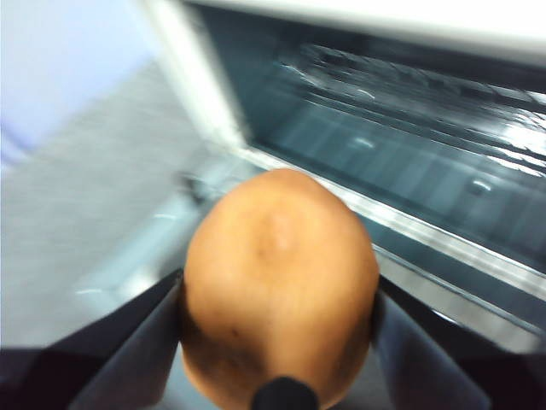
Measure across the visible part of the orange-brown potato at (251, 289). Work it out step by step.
True size: about 5.5 cm
Edge pixels: (182, 289), (375, 289)
Size in pixels = 375 - 182 = 193 px
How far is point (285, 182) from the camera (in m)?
0.111
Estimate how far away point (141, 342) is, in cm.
9.1
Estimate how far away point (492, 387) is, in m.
0.068
